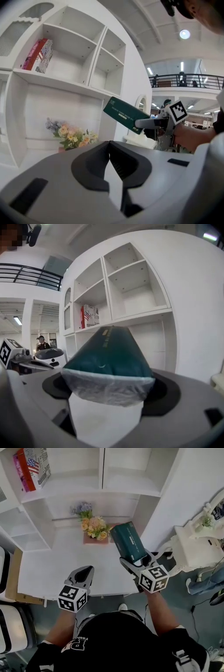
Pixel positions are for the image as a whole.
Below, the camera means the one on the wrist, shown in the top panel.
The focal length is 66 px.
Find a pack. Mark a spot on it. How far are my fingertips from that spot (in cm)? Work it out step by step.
Where the fingertips would meet: pixel (113, 140), depth ≈ 11.0 cm
Pack: pixel (123, 114), depth ≈ 22.6 cm
Forward = object depth − fingertip depth = 22.6 − 11.0 = 11.6 cm
Right of the fingertips ≈ 4.4 cm
Down from the fingertips ≈ -3.7 cm
Distance = √(forward² + right² + down²) = √(11.6² + 4.4² + (-3.7)²) = 12.9 cm
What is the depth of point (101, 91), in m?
0.414
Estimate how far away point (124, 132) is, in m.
1.080
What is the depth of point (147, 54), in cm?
334.1
